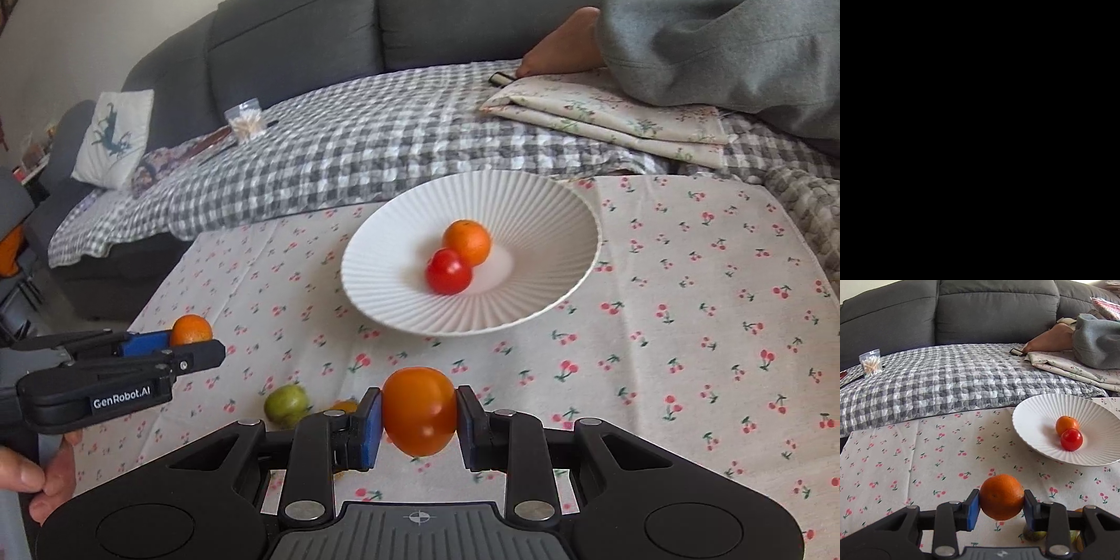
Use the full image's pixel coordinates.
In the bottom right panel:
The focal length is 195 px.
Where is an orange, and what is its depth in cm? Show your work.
Location: (1002, 496)
Edges: (994, 476), (1009, 519)
Apparent span = √((1009 - 994)² + (519 - 476)²) = 46 px
Physical span ≈ 3.4 cm
Distance = focal length · physical span / apparent span = 195 · 3.4 / 46 = 14.4 cm
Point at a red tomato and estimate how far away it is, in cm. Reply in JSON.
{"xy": [1071, 439], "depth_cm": 29.6}
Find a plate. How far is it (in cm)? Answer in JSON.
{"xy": [1103, 455], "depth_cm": 27.4}
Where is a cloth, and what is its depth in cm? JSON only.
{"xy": [900, 460], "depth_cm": 30.0}
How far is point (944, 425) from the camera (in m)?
0.374
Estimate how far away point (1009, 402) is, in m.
0.416
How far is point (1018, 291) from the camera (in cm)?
69.2
